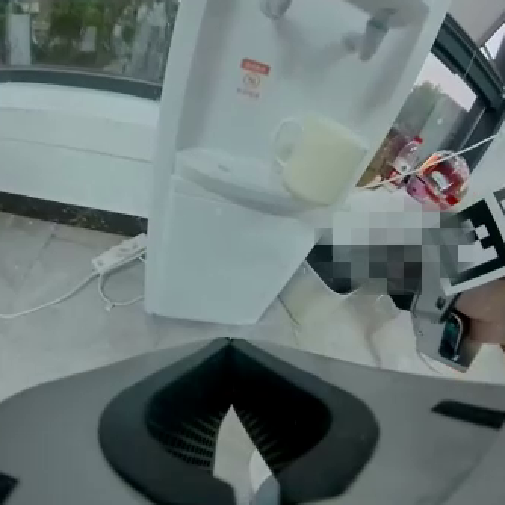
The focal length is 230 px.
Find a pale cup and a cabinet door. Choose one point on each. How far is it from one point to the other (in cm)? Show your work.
Pale cup: pixel (319, 158), depth ≈ 24.9 cm
Cabinet door: pixel (209, 256), depth ≈ 42.7 cm
Offset across the image ≈ 19.7 cm
Depth offset = 42.7 - 24.9 = 17.8 cm
Distance = √(offset across the image² + depth offset²) = √(19.7² + 17.8²) = 26.6 cm
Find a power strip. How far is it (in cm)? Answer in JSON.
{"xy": [120, 250], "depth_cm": 65.7}
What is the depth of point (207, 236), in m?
0.392
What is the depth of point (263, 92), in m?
0.263
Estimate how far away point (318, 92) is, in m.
0.260
